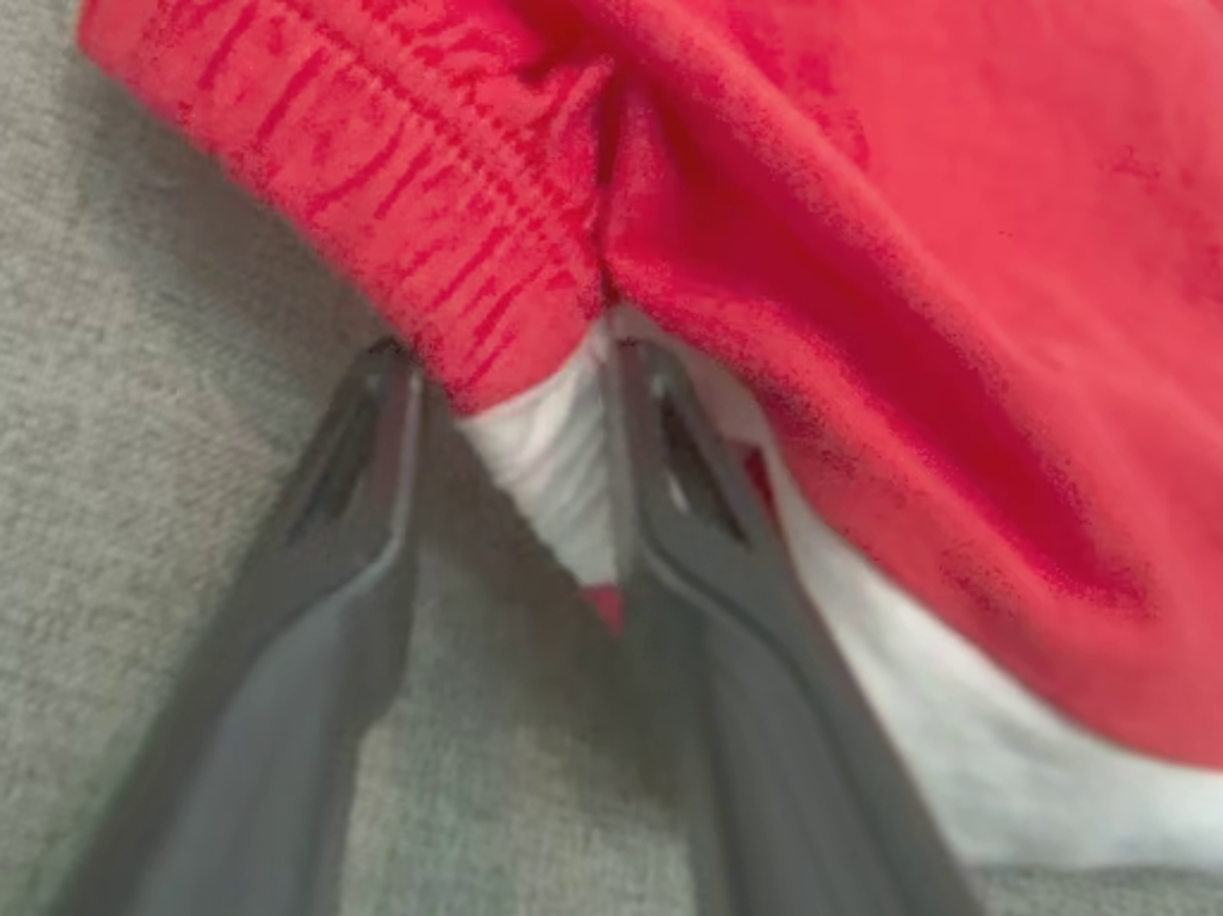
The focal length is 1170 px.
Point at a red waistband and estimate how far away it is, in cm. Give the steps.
Position in the image: (325, 113)
Endpoints: (274, 207), (435, 38)
Apparent span = sqrt((435 - 274)^2 + (207 - 38)^2) = 233 px
Real span: about 2.0 cm
Depth = focal length * real span / apparent span = 1170 * 2.0 / 233 = 10.0 cm
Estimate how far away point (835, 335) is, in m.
0.099
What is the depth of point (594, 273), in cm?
10.3
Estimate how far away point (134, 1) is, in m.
0.105
